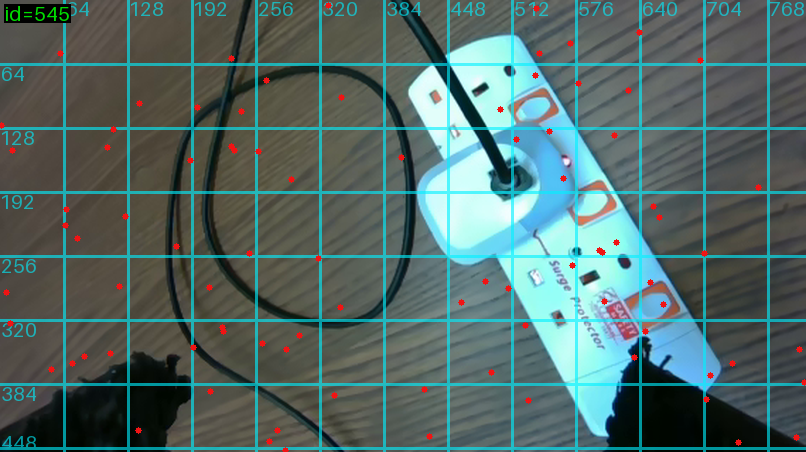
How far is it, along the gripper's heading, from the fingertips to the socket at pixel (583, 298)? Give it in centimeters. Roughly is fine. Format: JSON {"estimate_cm": 11}
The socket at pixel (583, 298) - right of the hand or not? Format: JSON {"estimate": true}
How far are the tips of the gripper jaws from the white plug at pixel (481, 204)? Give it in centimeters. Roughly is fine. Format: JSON {"estimate_cm": 12}
